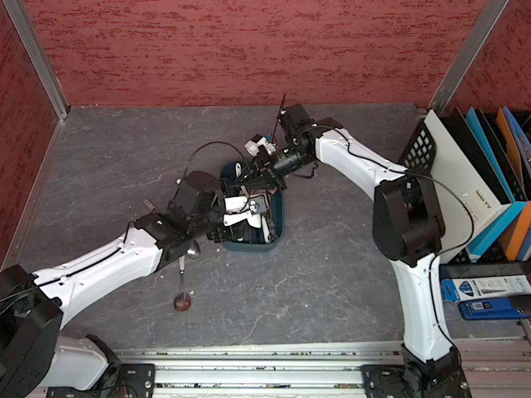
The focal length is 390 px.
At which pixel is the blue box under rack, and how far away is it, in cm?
(479, 298), 84.5 cm
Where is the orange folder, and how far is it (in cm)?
(514, 248), 81.0 cm
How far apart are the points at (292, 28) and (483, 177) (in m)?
0.580
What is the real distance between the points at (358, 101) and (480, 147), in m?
0.529
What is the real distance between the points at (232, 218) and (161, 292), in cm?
28.9
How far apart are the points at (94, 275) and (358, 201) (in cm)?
73.3
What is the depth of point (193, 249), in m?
0.935
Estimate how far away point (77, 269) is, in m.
0.490
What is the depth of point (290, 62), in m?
1.129
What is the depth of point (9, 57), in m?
0.980
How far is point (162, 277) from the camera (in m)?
0.895
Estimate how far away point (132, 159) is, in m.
1.115
